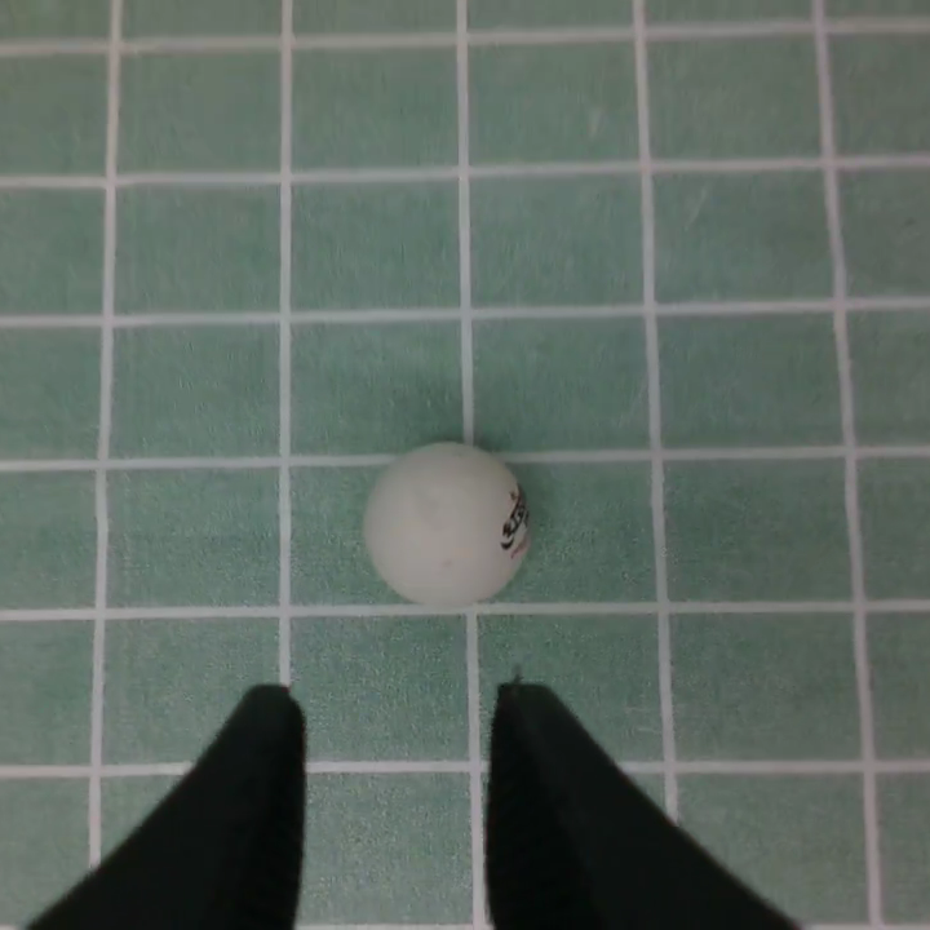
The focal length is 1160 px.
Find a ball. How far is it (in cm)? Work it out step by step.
Location: (447, 514)
Endpoints: (364, 525), (528, 525)
Size in the image = 528 - 364 = 164 px
Real size ≈ 4.0 cm
Distance = focal length · real size / size in the image = 1160 · 4.0 / 164 = 28.3 cm
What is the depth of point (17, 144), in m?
0.335
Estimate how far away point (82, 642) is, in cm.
30.1
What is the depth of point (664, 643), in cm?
29.3
